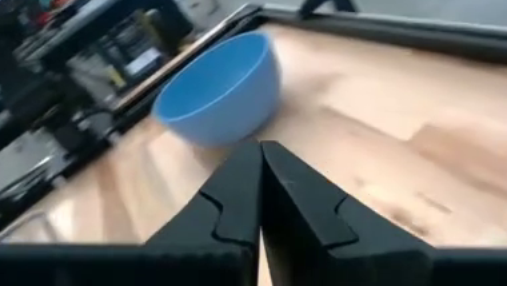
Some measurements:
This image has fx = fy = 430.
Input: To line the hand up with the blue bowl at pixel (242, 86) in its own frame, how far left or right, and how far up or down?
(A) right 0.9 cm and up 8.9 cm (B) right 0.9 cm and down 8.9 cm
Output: (B) right 0.9 cm and down 8.9 cm
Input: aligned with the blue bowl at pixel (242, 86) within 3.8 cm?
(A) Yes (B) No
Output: (B) No
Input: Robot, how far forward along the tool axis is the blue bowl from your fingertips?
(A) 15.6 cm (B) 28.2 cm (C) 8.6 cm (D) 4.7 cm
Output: (B) 28.2 cm
